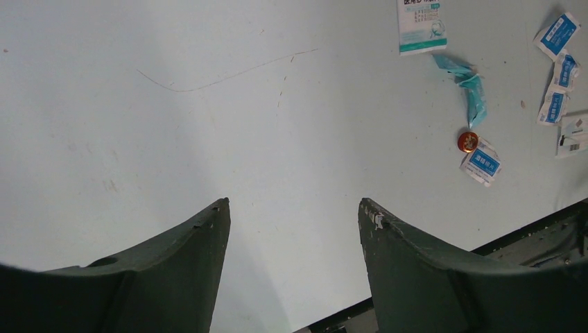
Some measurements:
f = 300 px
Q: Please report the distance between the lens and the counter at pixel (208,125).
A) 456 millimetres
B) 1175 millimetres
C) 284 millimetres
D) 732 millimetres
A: C
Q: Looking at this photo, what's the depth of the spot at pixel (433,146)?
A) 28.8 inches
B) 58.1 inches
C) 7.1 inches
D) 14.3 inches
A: D
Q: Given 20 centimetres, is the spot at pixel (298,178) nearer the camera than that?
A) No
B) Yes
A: A
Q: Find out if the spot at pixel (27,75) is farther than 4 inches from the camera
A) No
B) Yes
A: B
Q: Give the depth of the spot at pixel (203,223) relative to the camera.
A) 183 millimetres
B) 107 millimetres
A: B
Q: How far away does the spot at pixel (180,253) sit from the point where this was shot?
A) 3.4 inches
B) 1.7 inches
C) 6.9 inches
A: A
